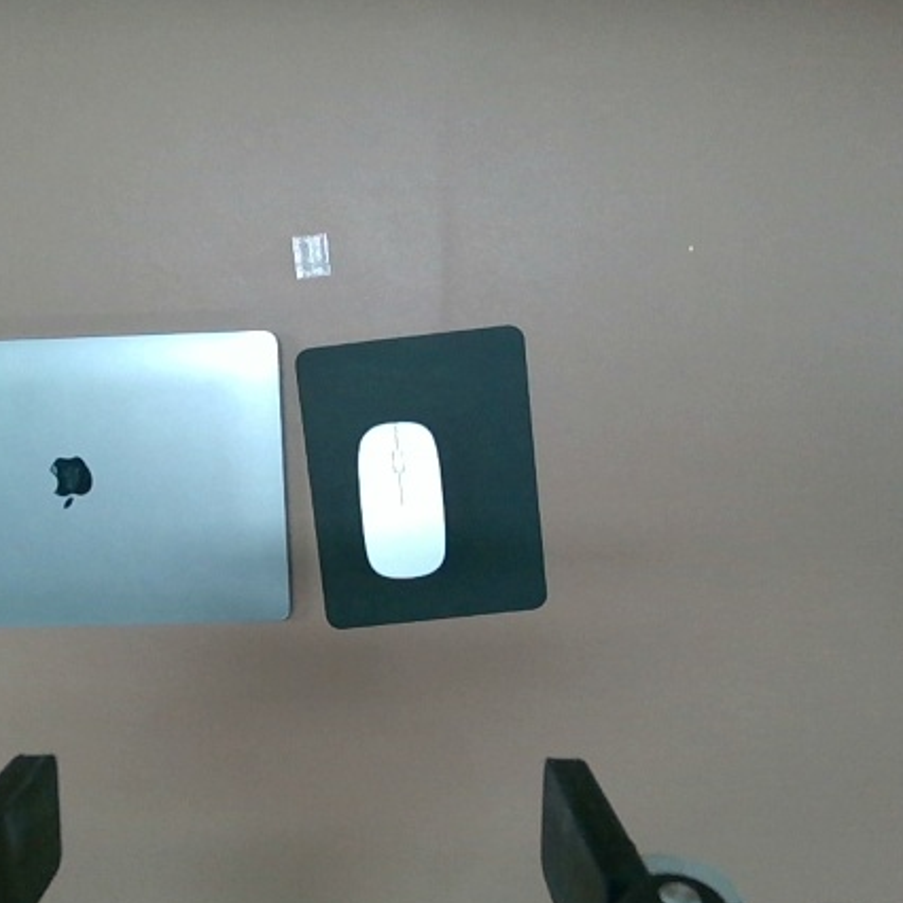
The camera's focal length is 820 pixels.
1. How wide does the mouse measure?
Probably around 5.8 cm.
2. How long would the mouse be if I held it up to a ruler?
Approximately 11.6 cm.
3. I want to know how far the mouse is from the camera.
Somewhere near 59.6 cm.
